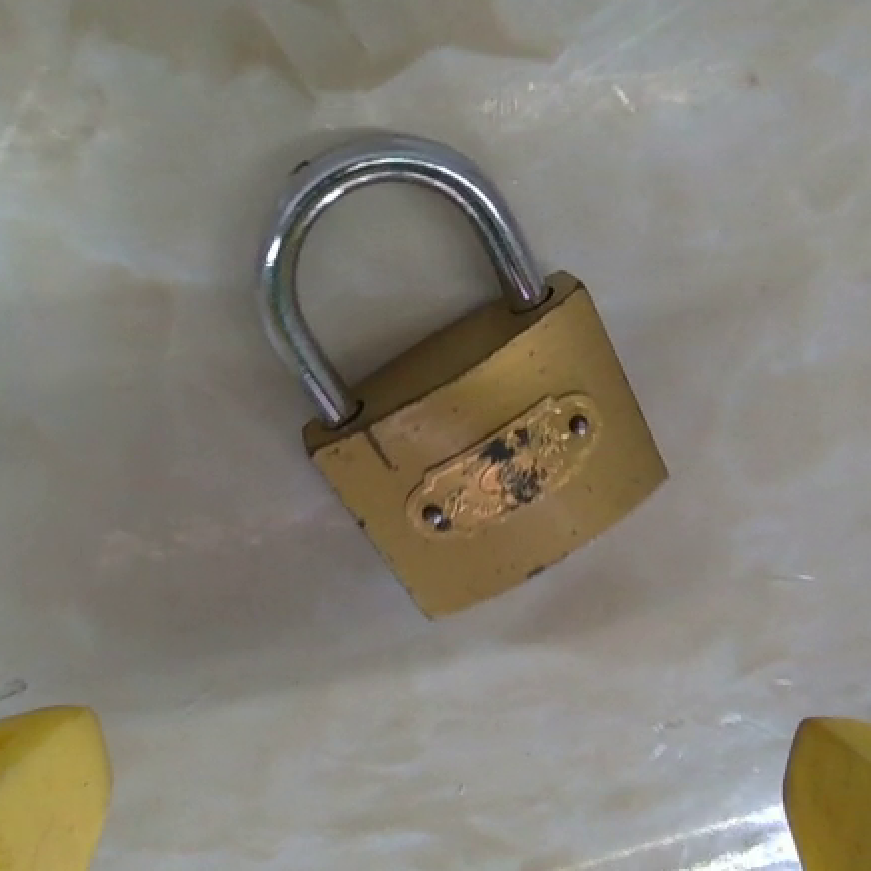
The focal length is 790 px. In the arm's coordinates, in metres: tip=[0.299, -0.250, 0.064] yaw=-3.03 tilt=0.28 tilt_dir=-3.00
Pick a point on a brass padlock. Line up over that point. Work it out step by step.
Brass padlock: at (497, 447)
Going straight down, the gripper lands at: (381, 577)
Gap right in the picture: about 0.018 m
Gap up in the picture: about 0.023 m
Picture right, in the arm's axes = (cos(yaw), sin(yaw)) = (cos(-3.03), sin(-3.03)) = (-0.994, -0.111)
Picture up, in the arm's axes = (-sin(yaw), cos(yaw)) = (0.111, -0.994)
Move = gap right * picture right + gap up * picture up = 0.018 * (-0.994, -0.111) + 0.023 * (0.111, -0.994) = (-0.015, -0.025) m
New position = tip + move = (0.299, -0.250) + (-0.015, -0.025) = (0.284, -0.275) m
Length of the move = sqrt((-0.015)^2 + (-0.025)^2) = 0.029 m
Lined up before the move (within 0.02 m)? 0.029 >= 0.02, so no
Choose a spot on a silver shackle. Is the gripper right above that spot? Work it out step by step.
Silver shackle: at (371, 159)
Going straight down, the gripper lands at: (381, 577)
Gap right in the picture: about 0.002 m
Gap up in the picture: about 0.063 m
Picture right, in the arm's axes = (cos(yaw), sin(yaw)) = (cos(-3.03), sin(-3.03)) = (-0.994, -0.111)
Picture up, in the arm's axes = (-sin(yaw), cos(yaw)) = (0.111, -0.994)
Move = gap right * picture right + gap up * picture up = 0.002 * (-0.994, -0.111) + 0.063 * (0.111, -0.994) = (0.005, -0.063) m
New position = tip + move = (0.299, -0.250) + (0.005, -0.063) = (0.304, -0.313) m
Length of the move = sqrt(0.005^2 + (-0.063)^2) = 0.063 m
Lined up (within 0.02 m)? 0.063 >= 0.02, so no
